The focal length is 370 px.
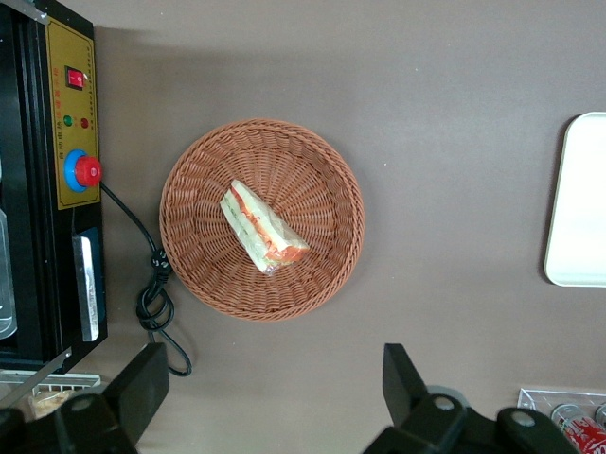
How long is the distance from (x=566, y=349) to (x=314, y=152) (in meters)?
0.53

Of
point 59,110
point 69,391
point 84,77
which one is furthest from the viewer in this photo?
point 69,391

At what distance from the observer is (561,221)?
1.852 feet

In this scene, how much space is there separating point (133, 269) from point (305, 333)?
0.30m

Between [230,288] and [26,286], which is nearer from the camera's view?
[26,286]

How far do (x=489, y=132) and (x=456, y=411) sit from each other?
0.54 metres

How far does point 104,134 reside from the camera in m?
0.56

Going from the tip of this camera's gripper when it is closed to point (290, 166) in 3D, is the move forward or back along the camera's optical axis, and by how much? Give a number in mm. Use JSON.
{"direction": "forward", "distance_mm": 380}

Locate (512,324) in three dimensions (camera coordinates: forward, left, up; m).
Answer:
(0.602, -0.342, -0.154)

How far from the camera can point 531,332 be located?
0.60 m

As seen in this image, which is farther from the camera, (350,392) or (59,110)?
(350,392)

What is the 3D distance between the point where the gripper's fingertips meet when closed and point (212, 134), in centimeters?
40.1

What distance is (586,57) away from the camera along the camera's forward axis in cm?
52.0

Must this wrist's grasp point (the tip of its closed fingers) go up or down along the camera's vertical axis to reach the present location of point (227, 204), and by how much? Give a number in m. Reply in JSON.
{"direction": "up", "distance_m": 0.092}

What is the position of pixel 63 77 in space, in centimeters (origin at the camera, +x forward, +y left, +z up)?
(45.6, 30.2, 19.4)

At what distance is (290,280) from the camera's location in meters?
0.58

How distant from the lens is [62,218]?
18.47 inches

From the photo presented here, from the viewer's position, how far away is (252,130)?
19.72 inches

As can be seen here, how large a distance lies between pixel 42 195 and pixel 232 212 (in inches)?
9.06

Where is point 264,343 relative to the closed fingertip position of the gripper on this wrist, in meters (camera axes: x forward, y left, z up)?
(0.455, 0.057, -0.136)

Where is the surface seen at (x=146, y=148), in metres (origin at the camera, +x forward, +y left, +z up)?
(0.558, 0.243, 0.127)

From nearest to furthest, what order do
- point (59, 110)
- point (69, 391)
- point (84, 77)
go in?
point (59, 110) < point (84, 77) < point (69, 391)

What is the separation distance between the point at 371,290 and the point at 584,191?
0.36 m

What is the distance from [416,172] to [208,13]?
0.38 m

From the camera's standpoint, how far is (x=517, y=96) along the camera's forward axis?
532 mm

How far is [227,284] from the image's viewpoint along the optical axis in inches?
22.60

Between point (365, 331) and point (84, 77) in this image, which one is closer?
point (84, 77)
